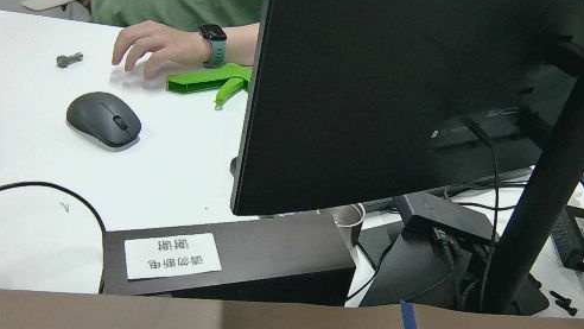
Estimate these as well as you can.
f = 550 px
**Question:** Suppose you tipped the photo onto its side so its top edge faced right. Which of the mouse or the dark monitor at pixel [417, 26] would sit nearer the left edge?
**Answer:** The mouse

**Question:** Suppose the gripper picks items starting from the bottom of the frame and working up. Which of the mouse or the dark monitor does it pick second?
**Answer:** The dark monitor

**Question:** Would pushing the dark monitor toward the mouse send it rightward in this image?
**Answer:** No

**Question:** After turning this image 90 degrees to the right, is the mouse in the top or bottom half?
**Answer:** Top

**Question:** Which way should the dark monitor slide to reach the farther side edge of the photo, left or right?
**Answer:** Left

